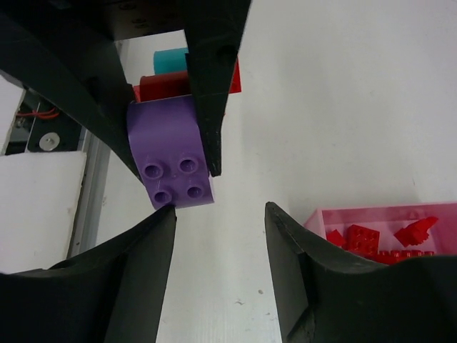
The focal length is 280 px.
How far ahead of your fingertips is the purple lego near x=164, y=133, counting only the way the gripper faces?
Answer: 0.013 m
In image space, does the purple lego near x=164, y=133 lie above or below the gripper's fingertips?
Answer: above
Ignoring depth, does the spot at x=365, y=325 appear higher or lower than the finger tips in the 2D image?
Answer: lower
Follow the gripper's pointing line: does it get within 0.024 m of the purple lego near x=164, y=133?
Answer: no
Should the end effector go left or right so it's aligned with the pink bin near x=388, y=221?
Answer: right
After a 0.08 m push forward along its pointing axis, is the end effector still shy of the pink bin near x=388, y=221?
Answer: yes
